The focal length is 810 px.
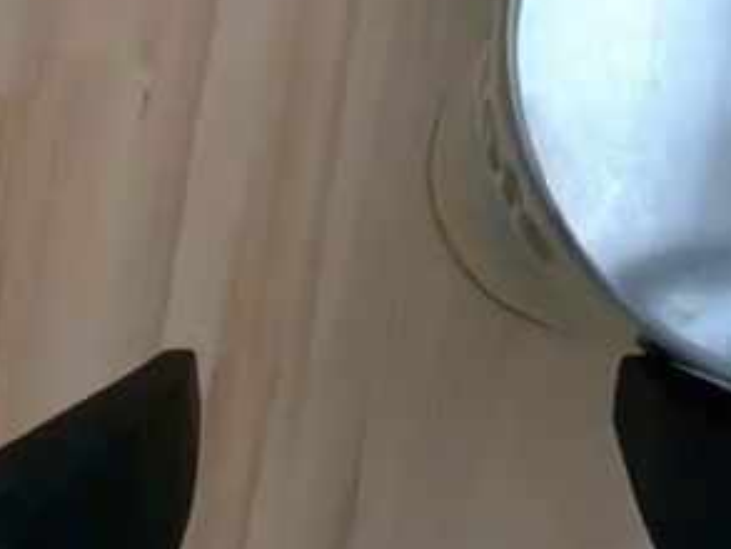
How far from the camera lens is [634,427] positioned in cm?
10.4

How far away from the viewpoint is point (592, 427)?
311mm

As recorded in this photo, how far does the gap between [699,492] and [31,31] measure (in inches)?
12.07

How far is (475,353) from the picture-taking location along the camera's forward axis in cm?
31.1

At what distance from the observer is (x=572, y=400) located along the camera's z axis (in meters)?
0.311

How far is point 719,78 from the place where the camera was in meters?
0.079

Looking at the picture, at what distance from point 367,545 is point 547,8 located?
0.267 meters

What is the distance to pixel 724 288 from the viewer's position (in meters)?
0.077

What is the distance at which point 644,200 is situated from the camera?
0.077 m

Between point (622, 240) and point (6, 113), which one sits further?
point (6, 113)

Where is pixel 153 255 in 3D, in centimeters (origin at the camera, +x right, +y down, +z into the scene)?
(-8.3, -0.7, 31.3)

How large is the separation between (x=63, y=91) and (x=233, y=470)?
0.534 ft

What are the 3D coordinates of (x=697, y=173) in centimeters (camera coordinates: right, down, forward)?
(3.2, -1.0, 7.8)

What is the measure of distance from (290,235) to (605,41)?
0.240 metres

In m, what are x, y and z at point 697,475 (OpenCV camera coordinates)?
(0.036, 0.022, 0.089)

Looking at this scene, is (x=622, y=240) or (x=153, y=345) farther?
(x=153, y=345)

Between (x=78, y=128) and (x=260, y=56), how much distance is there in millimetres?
77

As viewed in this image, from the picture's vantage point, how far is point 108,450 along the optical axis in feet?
0.242

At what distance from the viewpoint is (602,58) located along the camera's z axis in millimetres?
78

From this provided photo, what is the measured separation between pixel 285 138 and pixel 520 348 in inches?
4.76

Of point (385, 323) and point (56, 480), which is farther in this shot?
point (385, 323)
